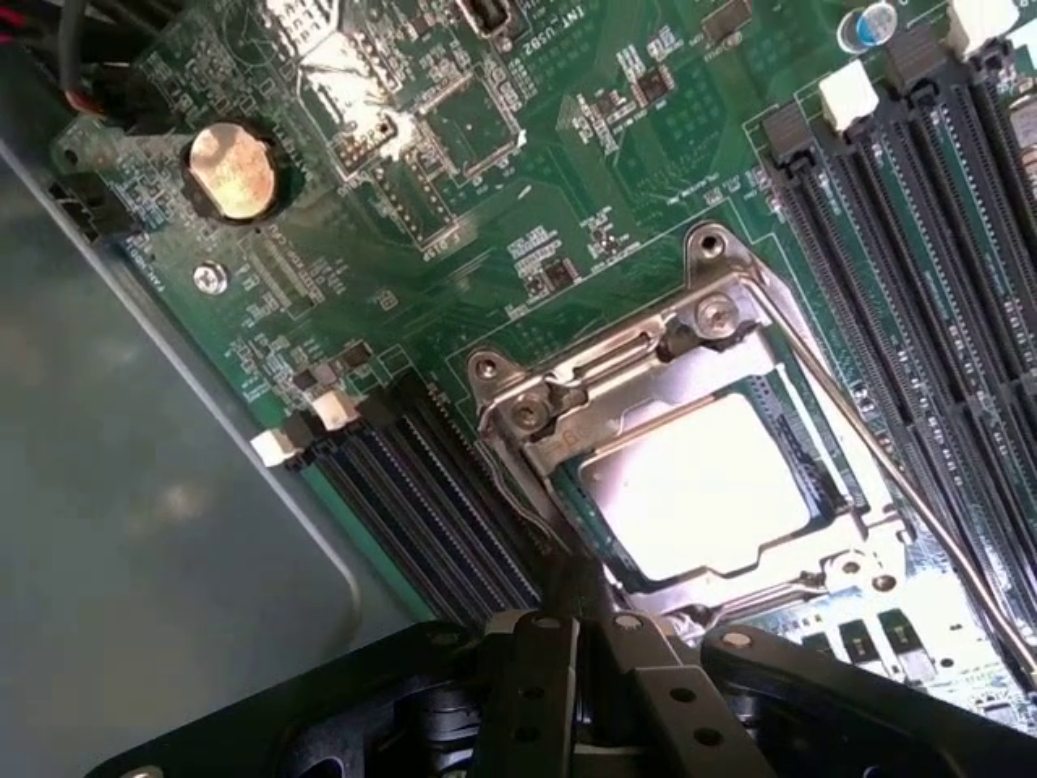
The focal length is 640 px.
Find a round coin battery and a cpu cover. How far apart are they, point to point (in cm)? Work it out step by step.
Round coin battery: at (232, 170), depth ~ 13.5 cm
Cpu cover: at (648, 365), depth ~ 13.5 cm
Difference across the image ~ 9.8 cm
Depth difference = 13.5 - 13.5 = 0.0 cm
Distance = sqrt(difference across the image**2 + depth difference**2) = sqrt(9.8**2 + 0.0**2) = 9.8 cm
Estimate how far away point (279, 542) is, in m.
0.16
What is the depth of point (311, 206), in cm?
14.1
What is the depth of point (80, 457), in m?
0.13
